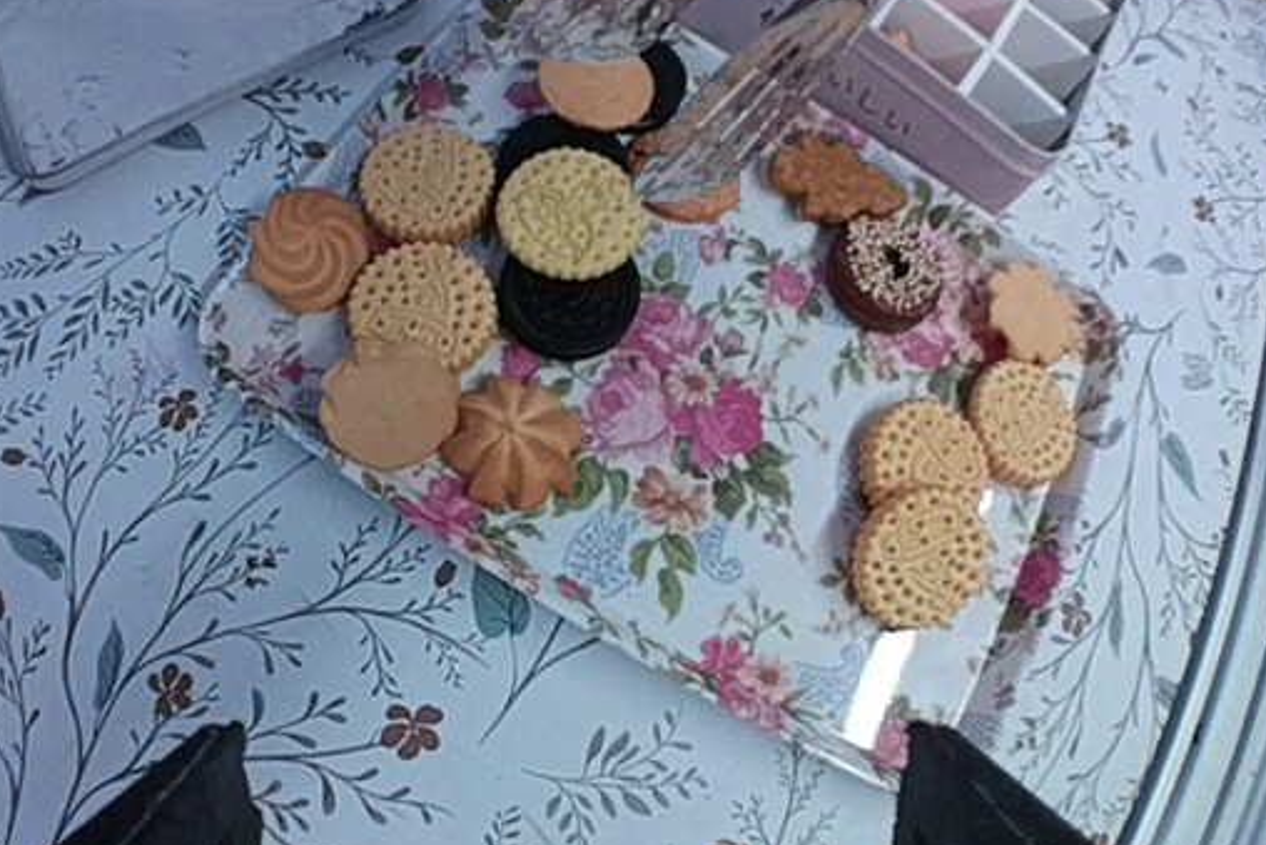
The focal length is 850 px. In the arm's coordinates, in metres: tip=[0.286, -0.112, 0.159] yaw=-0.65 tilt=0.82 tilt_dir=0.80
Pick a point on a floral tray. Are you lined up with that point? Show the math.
Floral tray: pixel (706, 524)
Spot straight below the gripper: (512, 710)
Error right in the image ≈ 0.060 m
Error up in the image ≈ 0.058 m
Image right, in the arm's axes = (cos(yaw), sin(yaw)) = (cos(-0.65), sin(-0.65)) = (0.796, -0.605)
Image up, in the arm's axes = (-sin(yaw), cos(yaw)) = (0.605, 0.796)
Move = error right * image right + error up * image up = 0.060 * (0.796, -0.605) + 0.058 * (0.605, 0.796) = (0.083, 0.010) m
Target = tip + move = (0.286, -0.112) + (0.083, 0.010) = (0.369, -0.102) m
Distance to move = sqrt(0.083^2 + 0.010^2) = 0.084 m
Lined up (within 0.02 m)? 0.084 >= 0.02, so no
